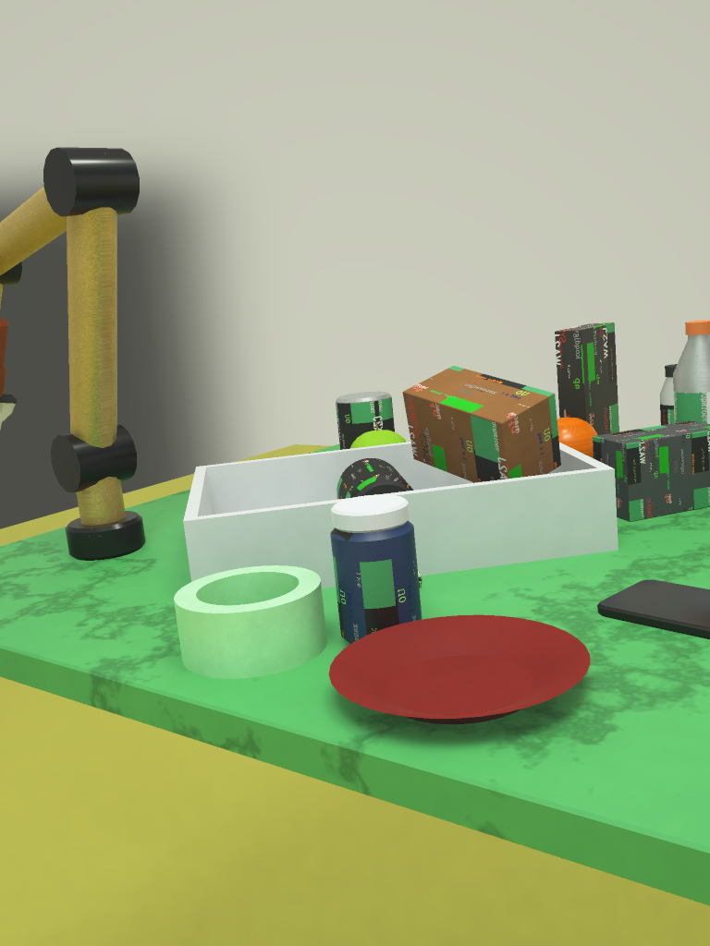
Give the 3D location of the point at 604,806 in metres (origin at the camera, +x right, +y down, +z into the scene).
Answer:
(0.121, 0.163, 0.479)

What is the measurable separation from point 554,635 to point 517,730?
10.5 cm

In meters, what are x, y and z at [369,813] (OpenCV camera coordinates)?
(0.033, 0.774, 2.233)

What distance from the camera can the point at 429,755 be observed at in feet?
1.79

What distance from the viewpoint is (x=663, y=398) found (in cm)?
122.8

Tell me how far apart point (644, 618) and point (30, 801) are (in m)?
2.13

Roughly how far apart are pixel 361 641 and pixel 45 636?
290 mm

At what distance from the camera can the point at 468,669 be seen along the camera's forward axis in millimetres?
647

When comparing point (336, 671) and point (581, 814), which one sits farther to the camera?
point (336, 671)

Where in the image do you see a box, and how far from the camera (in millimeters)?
(483, 426), 890 millimeters

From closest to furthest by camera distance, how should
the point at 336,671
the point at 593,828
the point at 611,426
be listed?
the point at 593,828, the point at 336,671, the point at 611,426

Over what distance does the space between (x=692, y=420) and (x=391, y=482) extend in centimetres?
35.5

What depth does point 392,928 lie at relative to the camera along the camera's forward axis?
1832 mm

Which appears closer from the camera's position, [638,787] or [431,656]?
[638,787]

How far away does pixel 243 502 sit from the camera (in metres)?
1.09

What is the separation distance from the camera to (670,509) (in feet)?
3.23

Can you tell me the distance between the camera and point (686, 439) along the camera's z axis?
976 millimetres

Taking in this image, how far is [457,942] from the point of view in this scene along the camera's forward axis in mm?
1777
